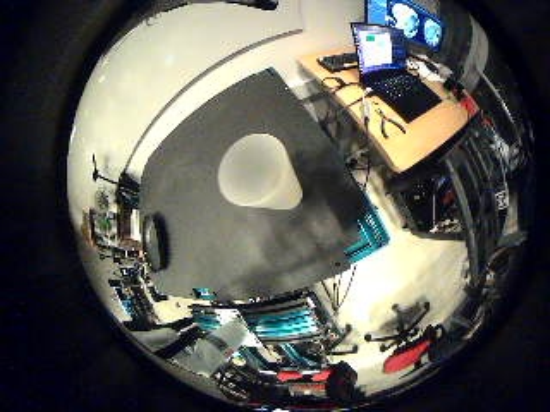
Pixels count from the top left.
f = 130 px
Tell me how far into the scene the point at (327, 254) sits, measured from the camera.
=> 0.245 m
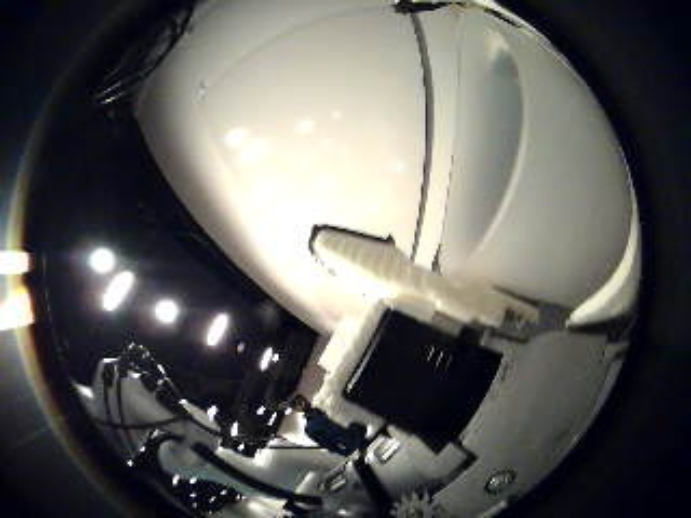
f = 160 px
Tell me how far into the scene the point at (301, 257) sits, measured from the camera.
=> 1.638 m
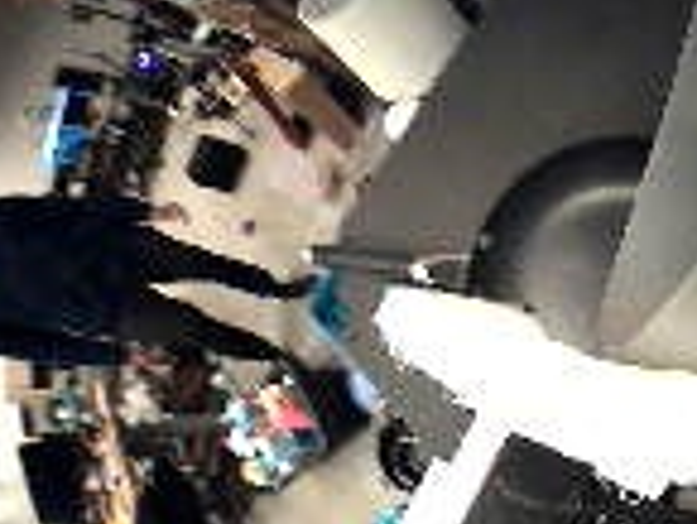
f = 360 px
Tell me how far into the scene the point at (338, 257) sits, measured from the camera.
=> 0.447 m
